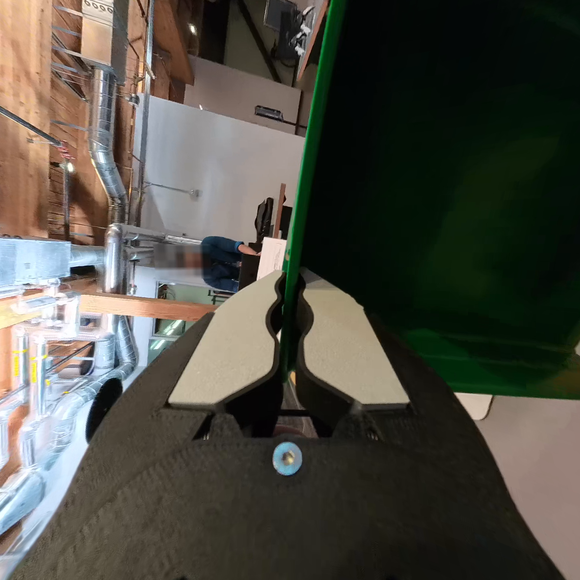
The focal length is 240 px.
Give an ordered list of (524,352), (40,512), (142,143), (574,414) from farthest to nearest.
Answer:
(142,143)
(40,512)
(574,414)
(524,352)

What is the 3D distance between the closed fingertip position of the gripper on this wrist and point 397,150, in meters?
0.123

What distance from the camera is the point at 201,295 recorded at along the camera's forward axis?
478.5cm

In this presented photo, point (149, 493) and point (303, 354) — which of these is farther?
point (303, 354)

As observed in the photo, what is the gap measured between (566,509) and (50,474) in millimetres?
4042

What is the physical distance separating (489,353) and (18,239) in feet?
8.094

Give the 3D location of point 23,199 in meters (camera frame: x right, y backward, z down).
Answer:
(-2.496, -2.280, -0.848)

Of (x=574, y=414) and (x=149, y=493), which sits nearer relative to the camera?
(x=149, y=493)

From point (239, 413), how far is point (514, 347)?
0.244 m

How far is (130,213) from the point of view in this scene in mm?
3932

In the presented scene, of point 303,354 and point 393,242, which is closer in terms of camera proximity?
point 303,354

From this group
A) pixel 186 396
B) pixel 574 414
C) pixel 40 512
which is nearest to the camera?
pixel 186 396

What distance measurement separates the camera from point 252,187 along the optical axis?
174.93 inches

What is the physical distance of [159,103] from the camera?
13.010ft

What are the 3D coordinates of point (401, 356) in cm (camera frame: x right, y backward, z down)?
(3.5, -7.6, 2.1)

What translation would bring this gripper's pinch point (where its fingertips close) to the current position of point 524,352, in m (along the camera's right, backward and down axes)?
(0.193, -0.057, 0.062)

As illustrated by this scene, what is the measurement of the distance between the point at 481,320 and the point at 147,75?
17.810ft

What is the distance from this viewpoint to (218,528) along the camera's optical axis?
0.133 feet

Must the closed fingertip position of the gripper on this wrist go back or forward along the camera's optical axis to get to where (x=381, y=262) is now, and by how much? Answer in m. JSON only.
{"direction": "forward", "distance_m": 0.063}

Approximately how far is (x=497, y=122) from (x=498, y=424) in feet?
1.565

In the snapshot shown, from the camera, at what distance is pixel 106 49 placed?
93.36 inches

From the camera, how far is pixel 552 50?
152 mm

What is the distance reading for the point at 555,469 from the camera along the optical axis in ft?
1.121

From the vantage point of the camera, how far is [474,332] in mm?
210

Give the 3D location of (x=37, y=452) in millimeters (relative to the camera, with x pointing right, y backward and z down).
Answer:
(-2538, -2450, 1641)

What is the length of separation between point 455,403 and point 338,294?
0.054 m

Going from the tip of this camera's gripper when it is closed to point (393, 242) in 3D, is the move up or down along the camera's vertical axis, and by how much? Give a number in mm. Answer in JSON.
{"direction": "up", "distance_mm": 29}
